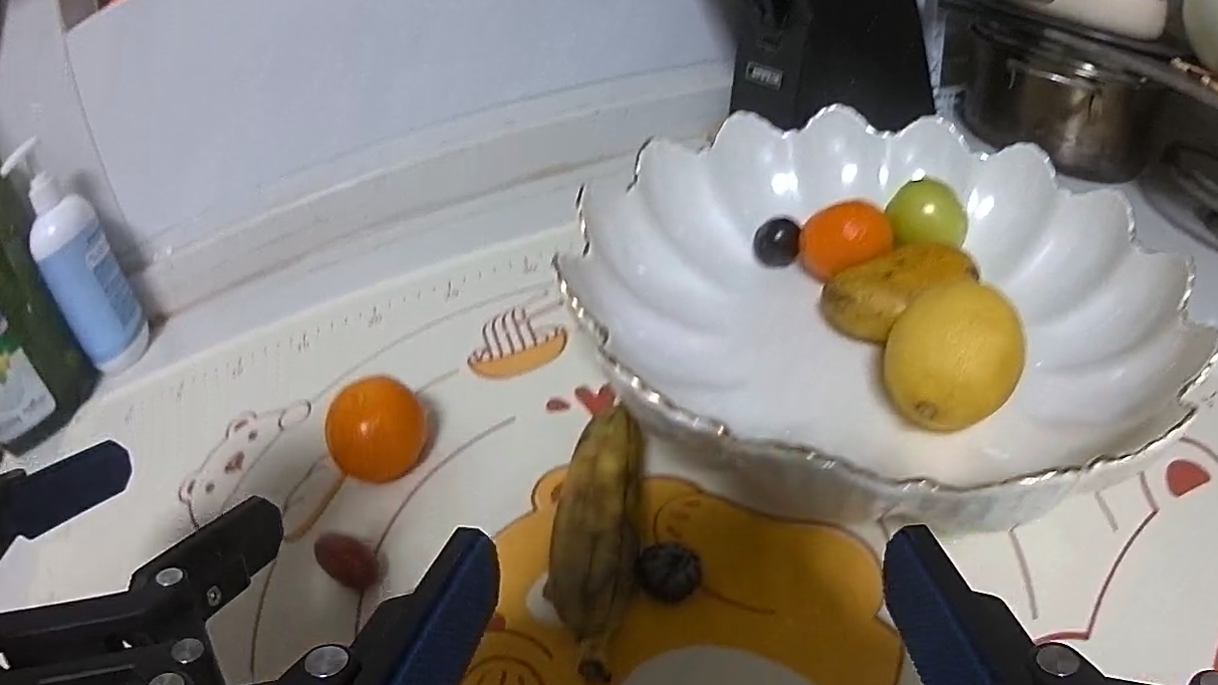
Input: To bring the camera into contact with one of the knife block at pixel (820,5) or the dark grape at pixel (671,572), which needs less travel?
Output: the dark grape
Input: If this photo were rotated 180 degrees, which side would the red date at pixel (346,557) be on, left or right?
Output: right
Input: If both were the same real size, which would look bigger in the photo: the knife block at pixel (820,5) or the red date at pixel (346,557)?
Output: the red date
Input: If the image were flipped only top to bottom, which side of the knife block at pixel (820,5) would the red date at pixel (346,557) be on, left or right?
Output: left
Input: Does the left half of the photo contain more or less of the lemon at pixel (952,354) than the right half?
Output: less
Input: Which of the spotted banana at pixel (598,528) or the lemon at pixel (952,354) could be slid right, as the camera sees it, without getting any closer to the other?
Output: the lemon
